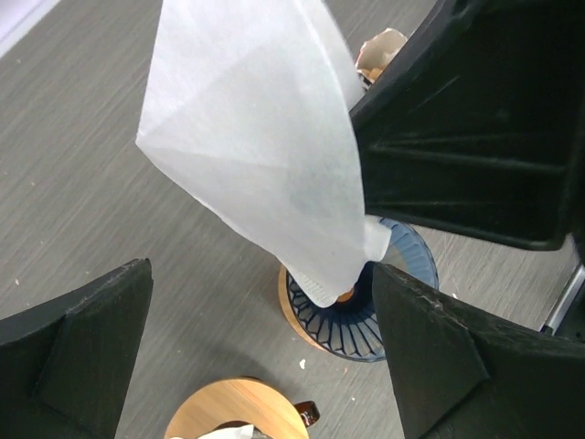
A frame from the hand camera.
Along the viewing direction, how far away is point (173, 280)? (in centimeters)
42.6 cm
Along the viewing direction, how far away is point (374, 70)? (in centimeters)
36.3 cm
Along the viewing direction, how far away is point (479, 372)? (in centimeters)
7.7 cm
Along the viewing direction, how far away is point (92, 373)? (in centimeters)
9.7 cm
Along the viewing direction, how far away is point (459, 355)? (in centimeters)
8.5 cm
